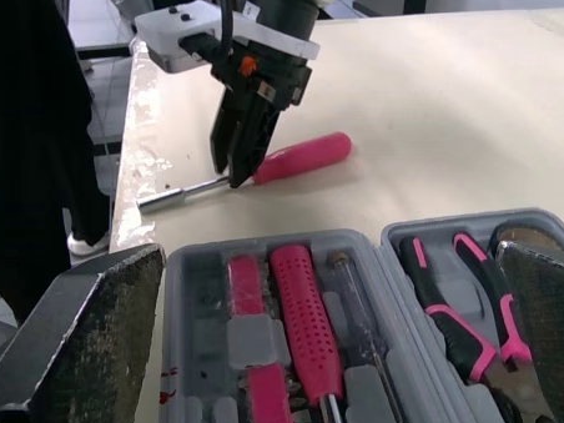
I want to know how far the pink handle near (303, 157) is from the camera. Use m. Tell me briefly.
I'd say 0.378 meters.
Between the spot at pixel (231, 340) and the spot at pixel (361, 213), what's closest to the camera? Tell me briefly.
It looks like the spot at pixel (231, 340) is nearer.
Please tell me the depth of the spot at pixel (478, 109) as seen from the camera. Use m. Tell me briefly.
Approximately 0.471 meters.
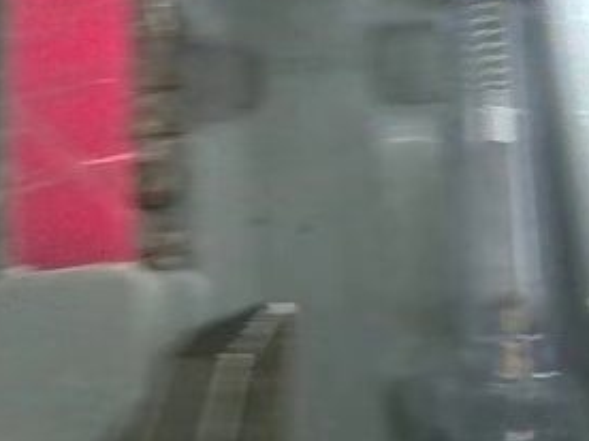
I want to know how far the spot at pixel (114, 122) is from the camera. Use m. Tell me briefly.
I'd say 0.117 meters.
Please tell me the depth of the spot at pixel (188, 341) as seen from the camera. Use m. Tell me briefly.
Approximately 0.078 meters.
